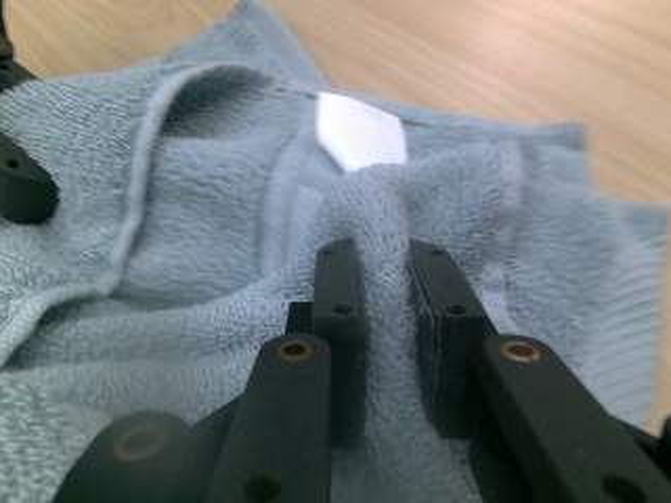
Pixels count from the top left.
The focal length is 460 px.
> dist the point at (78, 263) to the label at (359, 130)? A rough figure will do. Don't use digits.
ten centimetres
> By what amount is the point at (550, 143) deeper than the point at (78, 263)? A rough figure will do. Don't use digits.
three centimetres
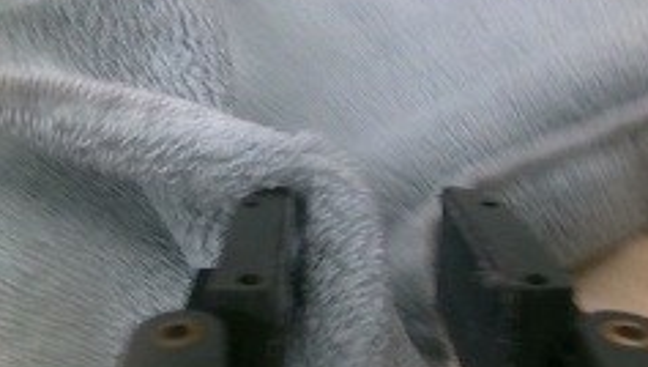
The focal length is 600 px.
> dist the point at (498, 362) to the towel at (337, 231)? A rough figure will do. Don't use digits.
three centimetres
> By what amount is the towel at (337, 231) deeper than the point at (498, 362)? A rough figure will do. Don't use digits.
two centimetres
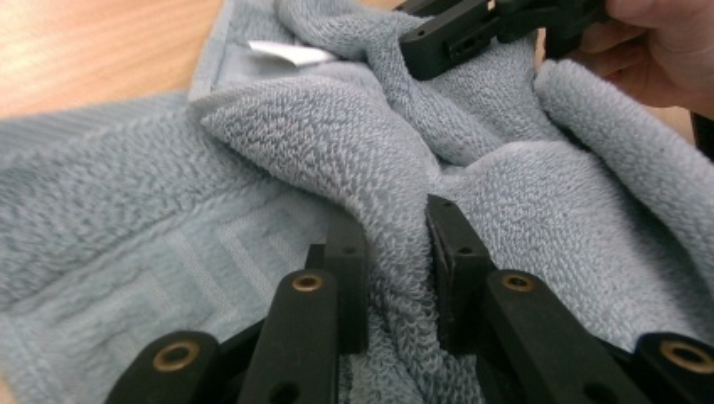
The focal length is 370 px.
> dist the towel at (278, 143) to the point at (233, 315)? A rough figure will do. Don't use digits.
five centimetres
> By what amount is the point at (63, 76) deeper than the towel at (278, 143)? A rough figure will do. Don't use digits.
four centimetres
